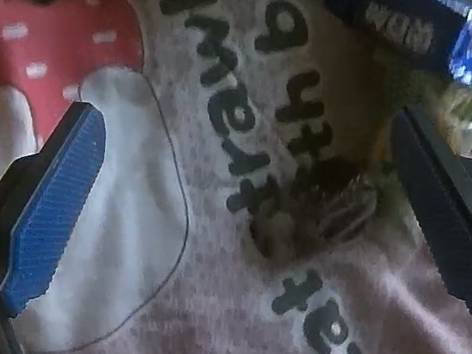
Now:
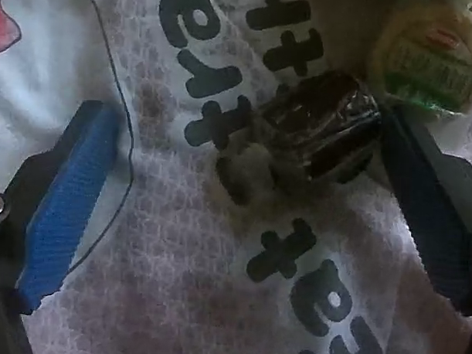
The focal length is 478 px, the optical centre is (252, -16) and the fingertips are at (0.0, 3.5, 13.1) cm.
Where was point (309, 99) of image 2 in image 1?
[324, 182]
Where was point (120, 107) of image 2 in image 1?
[175, 181]
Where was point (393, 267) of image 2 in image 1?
[380, 307]
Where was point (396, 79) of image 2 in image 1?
[389, 167]
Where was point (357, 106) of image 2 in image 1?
[359, 187]
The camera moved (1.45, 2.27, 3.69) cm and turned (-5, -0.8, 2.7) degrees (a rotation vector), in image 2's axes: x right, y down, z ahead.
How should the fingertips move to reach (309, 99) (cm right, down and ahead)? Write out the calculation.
Same point in image 1: (324, 182)
Lens distortion: too large to triangulate
Estimated depth ~ 12.0 cm
Right of the camera = (x - centre x) * depth / focal length = (309 - 252) * 12.0 / 478 = 1.4 cm
Down from the camera = (y - centre y) * depth / focal length = (99 - (-16)) * 12.0 / 478 = 2.9 cm
From the fingertips = (right, down, depth) - fingertips = (1.4, 2.9, 12.0) - (0.0, 3.5, 13.1) = (1.4, -0.6, -1.1) cm
Is that point where the fingertips would close? yes
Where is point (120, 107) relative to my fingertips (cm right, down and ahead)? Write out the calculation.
Same point in image 1: (175, 181)
Lens distortion: large, but it mostly cancels out here
Without the rotation = (175, 181) rotated by (5, 0.8, -2.7) degrees = (192, 137)
Shift in x = 192 - 120 = 72 px
Pixels from centre = 192 - 252 = -60 px
Depth = (focal length * move right - pixels from centre * move ahead) / shift = (478 * 1.45 - (-60) * 3.69) / 72 = (693.1 - (-221.4)) / 72 = 914.5 / 72 = 12.7 cm
Right of the camera ~ -3.7 cm
Down from the camera ~ 3.4 cm
From the fingertips = (right, down, depth) - fingertips = (-3.7, 3.4, 12.7) - (0.0, 3.5, 13.1) = (-3.7, -0.1, -0.4) cm
Is that point where the fingertips would close? maybe
